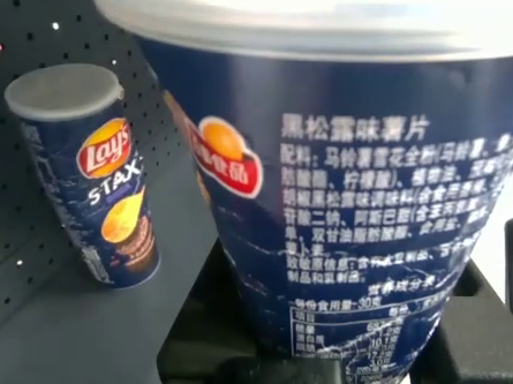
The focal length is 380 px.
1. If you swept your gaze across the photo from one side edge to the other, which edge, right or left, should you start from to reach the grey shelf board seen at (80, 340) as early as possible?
Left
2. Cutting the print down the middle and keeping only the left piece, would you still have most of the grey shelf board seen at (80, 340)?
Yes
